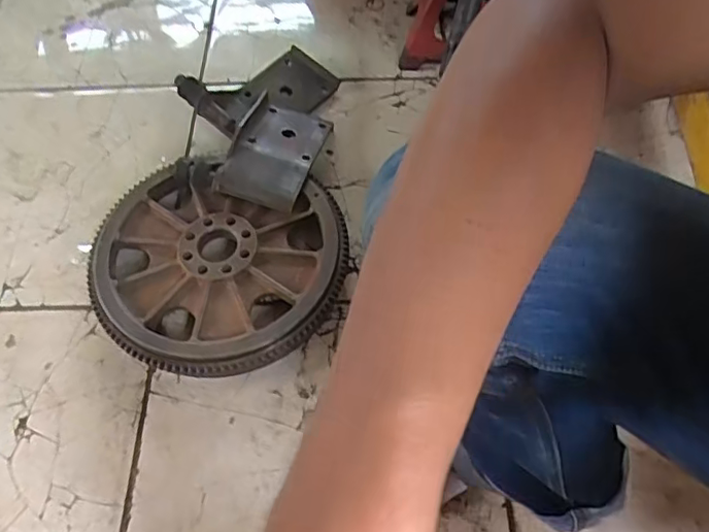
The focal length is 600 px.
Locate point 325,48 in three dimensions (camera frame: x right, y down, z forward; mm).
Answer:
(-45, -333, 915)

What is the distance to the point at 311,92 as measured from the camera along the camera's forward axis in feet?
2.885

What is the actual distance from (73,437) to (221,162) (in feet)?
1.214

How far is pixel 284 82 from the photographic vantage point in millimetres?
878

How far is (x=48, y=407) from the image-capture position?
2.252 feet

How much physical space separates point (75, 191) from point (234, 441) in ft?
1.382

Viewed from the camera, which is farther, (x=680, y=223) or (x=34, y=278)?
(x=34, y=278)

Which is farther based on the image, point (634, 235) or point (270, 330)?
point (270, 330)

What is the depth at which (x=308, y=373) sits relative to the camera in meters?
0.702

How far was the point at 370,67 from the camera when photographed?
2.990 feet

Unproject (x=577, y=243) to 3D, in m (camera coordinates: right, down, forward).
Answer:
(0.104, -0.010, 0.277)

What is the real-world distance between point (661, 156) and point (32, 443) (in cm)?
84.0

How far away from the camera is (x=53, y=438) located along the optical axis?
2.196 ft

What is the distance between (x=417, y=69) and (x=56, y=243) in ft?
1.884

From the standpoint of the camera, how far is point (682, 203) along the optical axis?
0.310 m

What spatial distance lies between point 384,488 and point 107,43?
0.970 metres

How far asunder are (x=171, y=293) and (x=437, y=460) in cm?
59.1

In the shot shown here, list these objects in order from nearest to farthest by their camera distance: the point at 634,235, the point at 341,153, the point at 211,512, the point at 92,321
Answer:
1. the point at 634,235
2. the point at 211,512
3. the point at 92,321
4. the point at 341,153

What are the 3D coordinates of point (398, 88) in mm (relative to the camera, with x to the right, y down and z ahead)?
(67, -271, 911)

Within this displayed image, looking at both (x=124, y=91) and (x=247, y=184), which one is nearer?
(x=247, y=184)

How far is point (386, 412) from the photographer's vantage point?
176mm

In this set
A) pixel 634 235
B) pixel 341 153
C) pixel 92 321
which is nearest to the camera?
pixel 634 235

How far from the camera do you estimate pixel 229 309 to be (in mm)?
697
